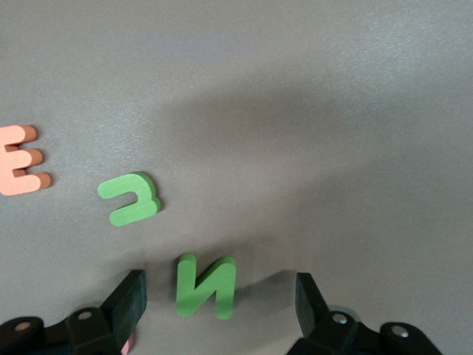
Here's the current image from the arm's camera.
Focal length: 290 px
**Should the gripper move down or up in the image if it needs to back off from the small green foam letter seen at (219,277)?**
down

**So, are my fingers currently left of the orange letter seen at (15,183)?**
nope

**Getting the small green foam letter seen at (219,277) to the orange letter seen at (15,183) means moving it which way on screen, right or left?**
left

